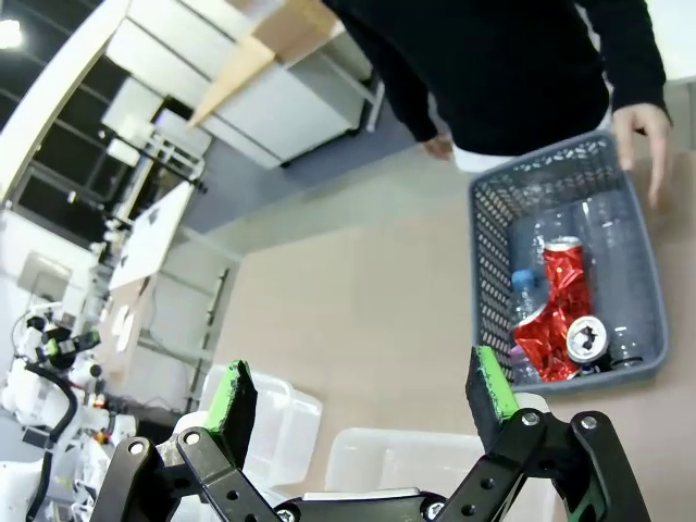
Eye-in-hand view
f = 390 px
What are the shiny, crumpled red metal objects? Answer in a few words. Crushed drink cans
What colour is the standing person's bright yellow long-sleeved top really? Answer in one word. Black
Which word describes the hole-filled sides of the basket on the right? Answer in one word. Perforated
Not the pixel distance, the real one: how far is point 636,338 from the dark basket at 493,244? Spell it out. twenty-five centimetres
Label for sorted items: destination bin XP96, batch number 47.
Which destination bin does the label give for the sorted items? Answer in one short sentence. The sorted items go in bin XP96.
